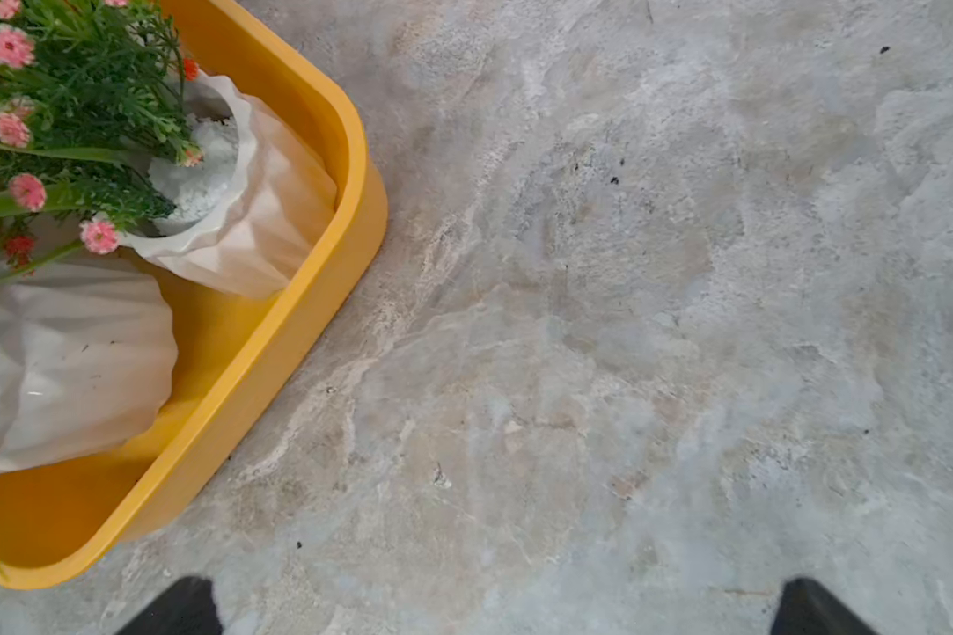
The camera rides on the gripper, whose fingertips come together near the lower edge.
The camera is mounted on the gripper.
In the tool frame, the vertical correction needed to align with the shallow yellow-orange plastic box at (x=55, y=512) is 15.7 centimetres down.
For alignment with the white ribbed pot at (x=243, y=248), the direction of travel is left.
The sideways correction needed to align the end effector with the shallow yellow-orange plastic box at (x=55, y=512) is 23.8 centimetres to the left.
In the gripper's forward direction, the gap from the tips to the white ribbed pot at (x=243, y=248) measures 20.2 centimetres.
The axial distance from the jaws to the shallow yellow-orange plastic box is 16.3 centimetres.
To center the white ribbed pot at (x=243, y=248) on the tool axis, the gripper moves 13.0 centimetres to the left and 3.2 centimetres down.
